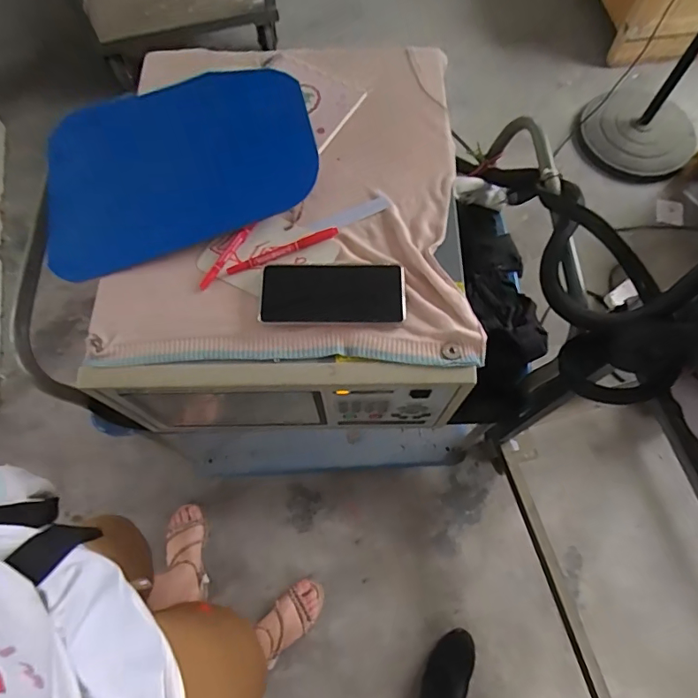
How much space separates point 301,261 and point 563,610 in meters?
1.016

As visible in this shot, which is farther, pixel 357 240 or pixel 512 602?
pixel 512 602

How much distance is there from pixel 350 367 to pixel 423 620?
946 mm

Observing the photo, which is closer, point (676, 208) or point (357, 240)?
point (357, 240)

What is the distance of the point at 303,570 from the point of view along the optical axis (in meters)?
1.239

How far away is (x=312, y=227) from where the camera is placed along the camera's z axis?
0.594 meters

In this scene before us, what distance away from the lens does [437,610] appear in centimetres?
120.4

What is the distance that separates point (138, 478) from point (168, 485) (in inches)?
3.34

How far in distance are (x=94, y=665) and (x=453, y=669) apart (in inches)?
40.13

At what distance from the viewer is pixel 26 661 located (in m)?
0.266

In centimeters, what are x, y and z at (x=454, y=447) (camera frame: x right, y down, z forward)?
(26.1, 24.3, 121.0)

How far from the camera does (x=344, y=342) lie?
530 mm

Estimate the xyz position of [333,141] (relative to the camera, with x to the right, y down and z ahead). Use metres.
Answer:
(-0.019, -0.254, 0.601)

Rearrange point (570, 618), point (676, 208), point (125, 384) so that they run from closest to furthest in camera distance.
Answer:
point (125, 384) < point (570, 618) < point (676, 208)

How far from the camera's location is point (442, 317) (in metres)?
0.533

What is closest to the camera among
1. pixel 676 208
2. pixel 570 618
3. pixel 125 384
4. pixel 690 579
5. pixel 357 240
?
pixel 125 384

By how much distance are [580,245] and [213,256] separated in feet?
4.042

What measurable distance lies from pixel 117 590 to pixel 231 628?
0.335 metres

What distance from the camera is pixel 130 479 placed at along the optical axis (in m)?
1.267

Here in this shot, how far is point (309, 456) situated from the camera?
1.185 metres

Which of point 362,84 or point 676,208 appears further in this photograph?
point 676,208

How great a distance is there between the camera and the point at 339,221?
589 millimetres

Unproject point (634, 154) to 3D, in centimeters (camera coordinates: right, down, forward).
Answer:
(89.7, -61.1, 153.7)
